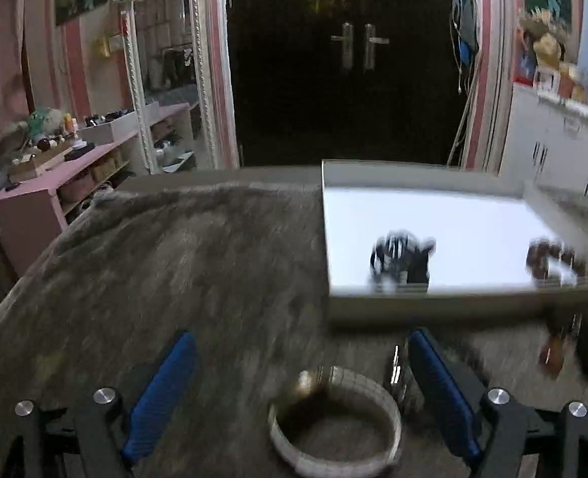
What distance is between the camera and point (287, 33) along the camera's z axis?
4.759 ft

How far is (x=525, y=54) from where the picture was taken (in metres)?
1.064

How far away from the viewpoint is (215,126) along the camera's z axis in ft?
4.824

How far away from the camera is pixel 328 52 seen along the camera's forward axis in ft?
4.926

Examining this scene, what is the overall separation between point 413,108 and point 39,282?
1881mm

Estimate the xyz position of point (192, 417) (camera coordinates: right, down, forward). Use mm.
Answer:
(-64, 111, 164)

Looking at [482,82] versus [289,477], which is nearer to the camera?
[289,477]

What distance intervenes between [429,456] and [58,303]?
337 millimetres

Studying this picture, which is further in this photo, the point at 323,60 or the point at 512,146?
the point at 323,60

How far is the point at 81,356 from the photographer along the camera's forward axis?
0.195 m

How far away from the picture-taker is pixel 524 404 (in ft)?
0.498

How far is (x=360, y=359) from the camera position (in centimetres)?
20.1

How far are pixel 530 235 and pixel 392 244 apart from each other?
231 millimetres

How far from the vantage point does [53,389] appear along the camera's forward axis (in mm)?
165

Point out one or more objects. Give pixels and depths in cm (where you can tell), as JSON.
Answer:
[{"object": "pale ribbed bangle", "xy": [334, 427]}, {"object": "shallow rectangular white tray", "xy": [467, 301], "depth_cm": 20.8}]

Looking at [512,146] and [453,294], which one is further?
[512,146]

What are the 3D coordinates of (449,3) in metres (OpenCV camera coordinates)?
(0.877, -1.363, 1.237)

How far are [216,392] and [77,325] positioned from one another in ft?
0.487
